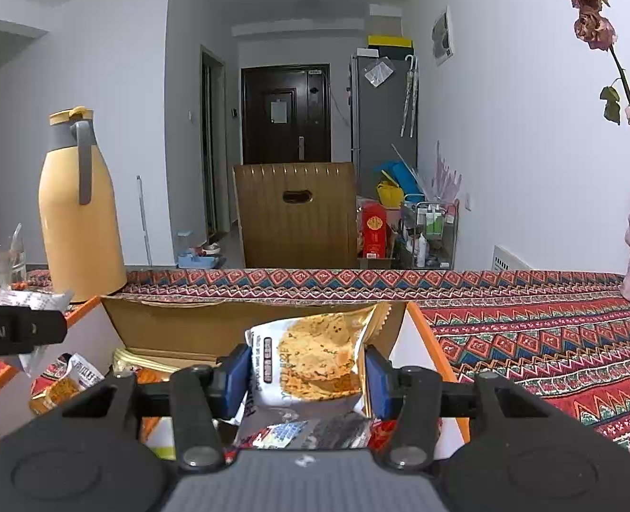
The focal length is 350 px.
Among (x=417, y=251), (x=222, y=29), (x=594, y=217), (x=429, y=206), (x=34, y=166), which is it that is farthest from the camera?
(x=222, y=29)

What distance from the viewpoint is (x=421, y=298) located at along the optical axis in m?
0.499

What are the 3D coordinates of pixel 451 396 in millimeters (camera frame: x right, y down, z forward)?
(38, 38, 87)

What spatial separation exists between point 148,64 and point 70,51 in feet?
3.018

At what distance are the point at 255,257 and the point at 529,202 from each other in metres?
0.991

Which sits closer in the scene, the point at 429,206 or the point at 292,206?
the point at 292,206

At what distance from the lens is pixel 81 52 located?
2.195 metres

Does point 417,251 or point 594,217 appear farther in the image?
point 417,251

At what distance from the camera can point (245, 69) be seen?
4.305 metres

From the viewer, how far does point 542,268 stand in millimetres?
1027

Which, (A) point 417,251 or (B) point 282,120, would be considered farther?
(B) point 282,120

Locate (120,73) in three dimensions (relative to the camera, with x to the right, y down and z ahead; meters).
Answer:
(-1.560, -1.499, 2.281)

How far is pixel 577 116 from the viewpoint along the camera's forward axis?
76.0 cm

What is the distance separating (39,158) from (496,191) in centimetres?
359.9

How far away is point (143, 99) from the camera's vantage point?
2355mm

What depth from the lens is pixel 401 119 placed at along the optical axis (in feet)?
9.144

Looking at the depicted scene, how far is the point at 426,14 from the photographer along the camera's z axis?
6.901 ft

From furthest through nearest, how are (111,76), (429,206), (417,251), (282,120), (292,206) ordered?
(282,120) > (111,76) > (417,251) > (429,206) > (292,206)

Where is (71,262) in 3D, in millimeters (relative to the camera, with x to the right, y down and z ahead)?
(-381, 7, 459)

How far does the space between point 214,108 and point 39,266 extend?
100.91 inches

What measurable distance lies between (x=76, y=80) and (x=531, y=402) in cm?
343.6

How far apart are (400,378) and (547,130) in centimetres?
122.7

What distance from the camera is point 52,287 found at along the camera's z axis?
48.7 centimetres
